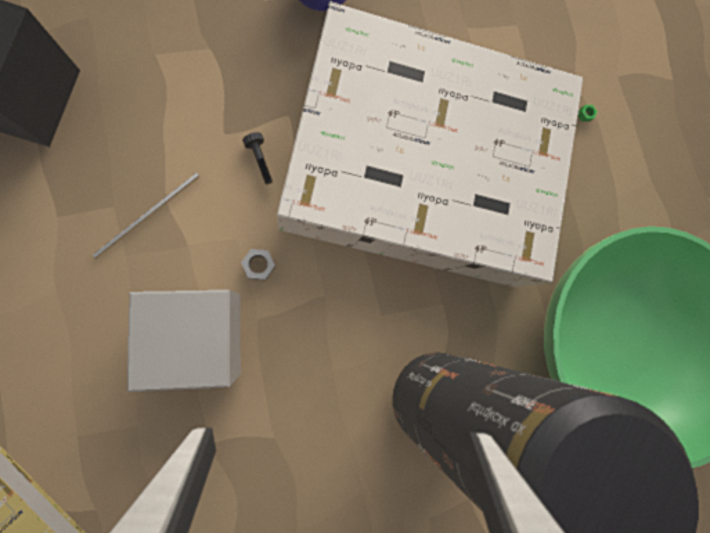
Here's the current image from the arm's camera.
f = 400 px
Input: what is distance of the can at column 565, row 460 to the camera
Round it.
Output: ~4 inches
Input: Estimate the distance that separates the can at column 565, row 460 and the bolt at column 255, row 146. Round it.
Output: ~8 inches
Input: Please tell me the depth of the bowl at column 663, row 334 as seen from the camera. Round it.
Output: ~10 inches
